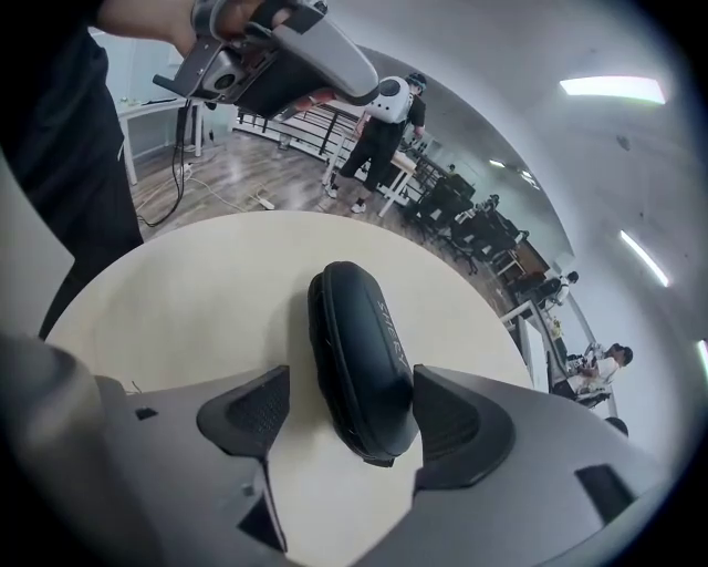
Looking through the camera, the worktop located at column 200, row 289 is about 13.8 centimeters away.
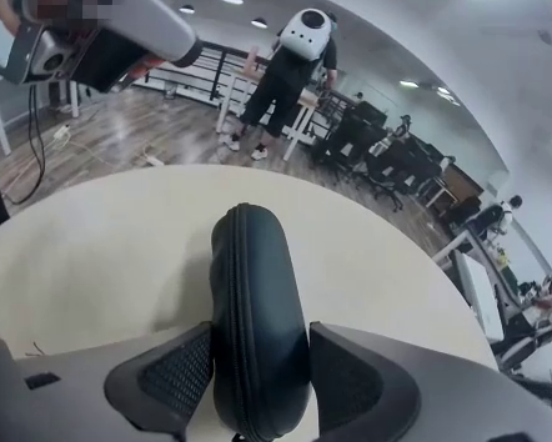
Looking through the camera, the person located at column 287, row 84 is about 156.2 centimeters away.
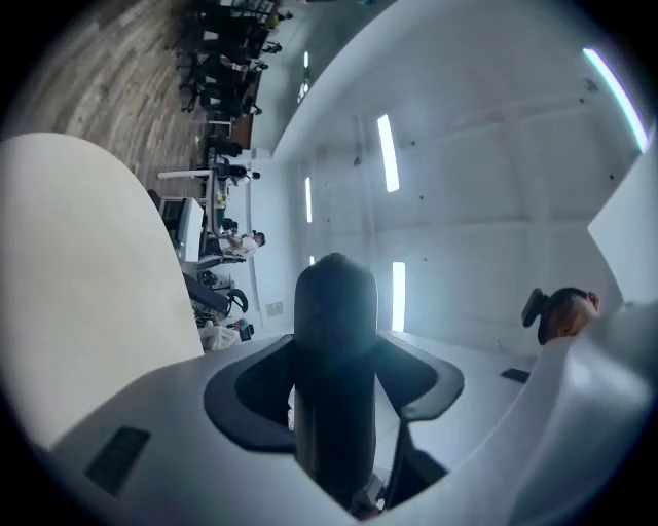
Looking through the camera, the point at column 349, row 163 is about 339.3 centimeters away.
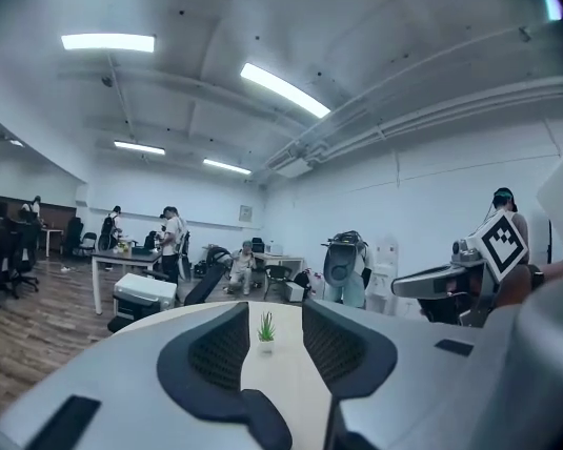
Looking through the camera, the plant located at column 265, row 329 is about 46.8 centimeters away.
